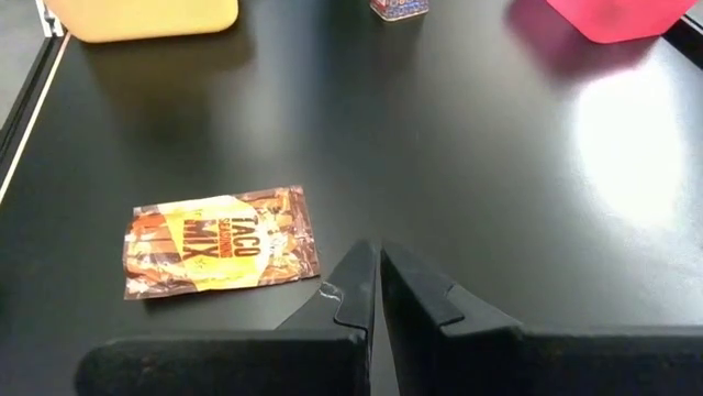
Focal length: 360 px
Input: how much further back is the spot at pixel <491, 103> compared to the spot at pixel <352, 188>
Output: 6.5 cm
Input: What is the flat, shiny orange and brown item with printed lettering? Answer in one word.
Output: Packet
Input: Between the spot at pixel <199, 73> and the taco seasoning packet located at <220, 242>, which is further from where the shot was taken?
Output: the spot at pixel <199, 73>
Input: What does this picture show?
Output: A black gripper points over a dark, shiny table with a small seasoning packet lying on it and a few colourful objects partly in view at the far edge.
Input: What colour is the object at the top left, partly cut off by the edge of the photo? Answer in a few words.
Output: Yellow
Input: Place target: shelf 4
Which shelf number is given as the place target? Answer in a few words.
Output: Shelf 4
